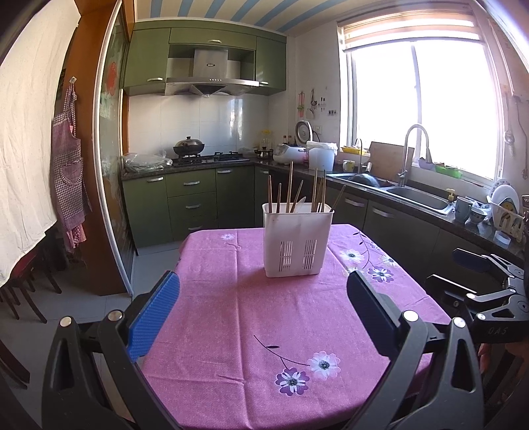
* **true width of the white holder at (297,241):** 14 cm.
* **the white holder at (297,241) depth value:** 41 cm.
